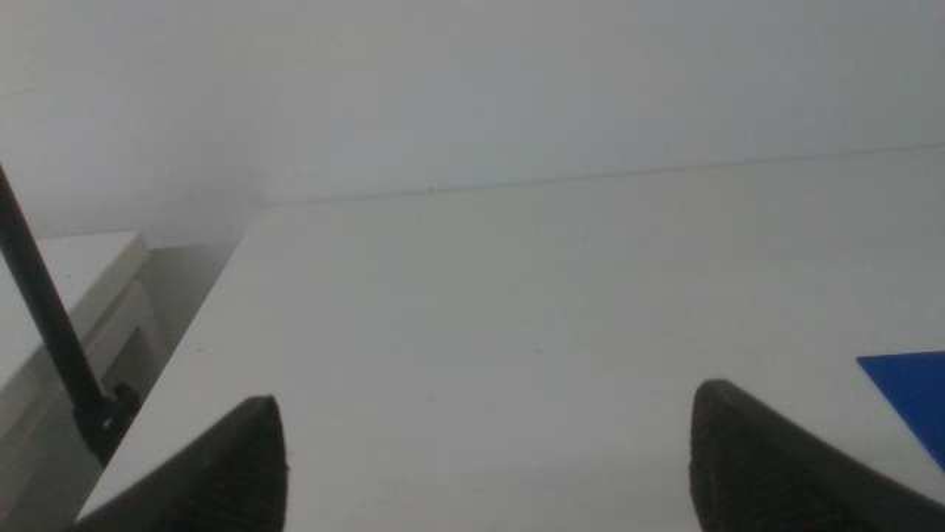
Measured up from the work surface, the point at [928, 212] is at 0.0 cm.
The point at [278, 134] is 7.4 cm above the work surface.
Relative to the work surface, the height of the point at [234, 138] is 7.4 cm.
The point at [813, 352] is 0.0 cm above the work surface.
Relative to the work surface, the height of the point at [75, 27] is 18.4 cm.
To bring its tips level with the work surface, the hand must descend 15.9 cm.
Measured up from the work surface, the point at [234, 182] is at 3.2 cm.
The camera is 24.4 cm above the work surface.
